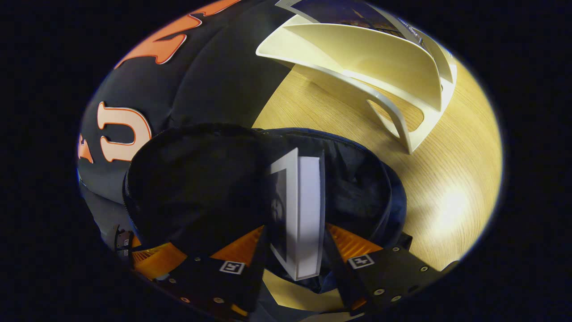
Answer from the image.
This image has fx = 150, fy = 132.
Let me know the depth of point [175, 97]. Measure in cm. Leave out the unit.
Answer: 27.9
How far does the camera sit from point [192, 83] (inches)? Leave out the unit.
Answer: 11.0
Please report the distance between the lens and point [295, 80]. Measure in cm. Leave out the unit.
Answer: 37.1
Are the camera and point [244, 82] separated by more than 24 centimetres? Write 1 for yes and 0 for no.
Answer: 1
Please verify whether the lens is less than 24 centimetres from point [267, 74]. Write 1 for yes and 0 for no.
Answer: 0
